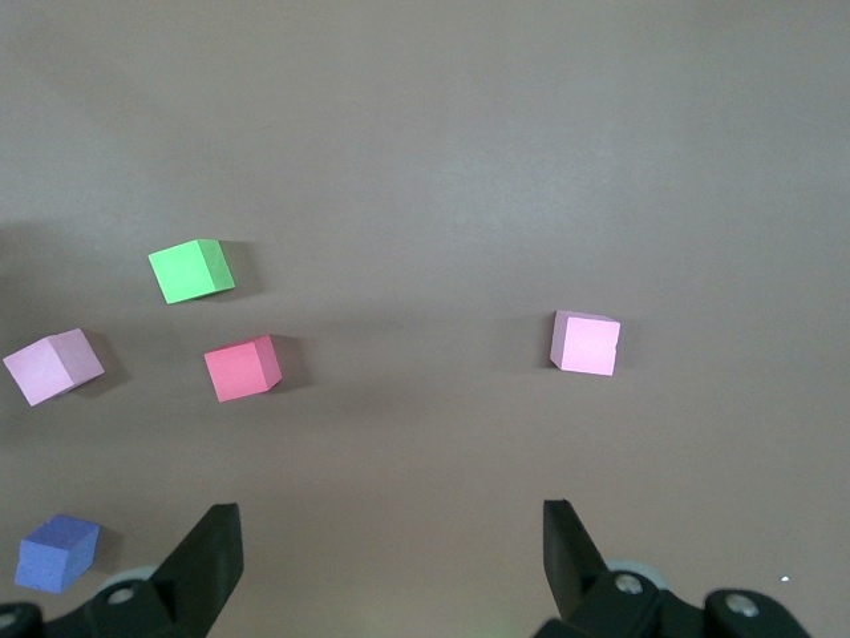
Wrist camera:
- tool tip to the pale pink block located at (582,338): 18 in
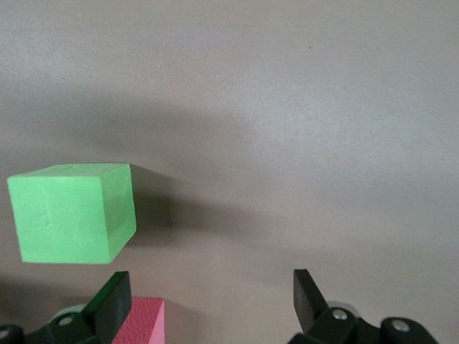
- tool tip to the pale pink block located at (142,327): 4 in
